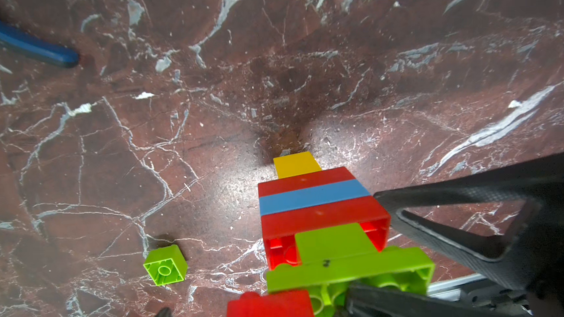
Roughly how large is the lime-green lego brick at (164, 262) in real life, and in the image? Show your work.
True span: about 3.8 cm
Edges: (161, 248), (170, 283)
Span in pixels = sqrt((170 - 161)^2 + (283 - 248)^2) = 36 px
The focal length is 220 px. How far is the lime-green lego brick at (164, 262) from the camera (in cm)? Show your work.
Distance from the camera = focal length * true span / span in pixels = 220 * 3.8 / 36 = 23.2 cm
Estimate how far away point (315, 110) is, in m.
0.18
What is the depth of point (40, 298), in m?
0.28
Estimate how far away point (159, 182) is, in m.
0.21
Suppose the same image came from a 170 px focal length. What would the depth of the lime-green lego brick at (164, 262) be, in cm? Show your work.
Distance from the camera = focal length * true span / span in pixels = 170 * 3.8 / 36 = 17.9 cm
